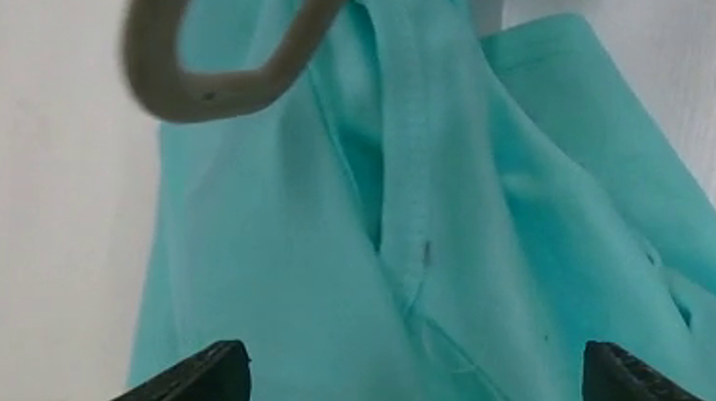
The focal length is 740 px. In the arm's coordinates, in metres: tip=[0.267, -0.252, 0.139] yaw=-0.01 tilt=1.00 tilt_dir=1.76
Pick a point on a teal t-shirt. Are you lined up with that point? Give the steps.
Teal t-shirt: pixel (457, 209)
Going straight down, the gripper lands at: (481, 350)
Offset right in the image ≈ -0.006 m
Offset up in the image ≈ 0.040 m
Image right, in the arm's axes = (cos(yaw), sin(yaw)) = (cos(-0.01), sin(-0.01)) = (1.000, -0.010)
Image up, in the arm's axes = (-sin(yaw), cos(yaw)) = (0.010, 1.000)
Move = offset right * image right + offset up * image up = -0.006 * (1.000, -0.010) + 0.040 * (0.010, 1.000) = (-0.006, 0.040) m
Goal = tip + move = (0.267, -0.252) + (-0.006, 0.040) = (0.261, -0.212) m
Distance to move = sqrt((-0.006)^2 + 0.040^2) = 0.040 m
Lined up (within 0.02 m)? 0.040 >= 0.02, so no
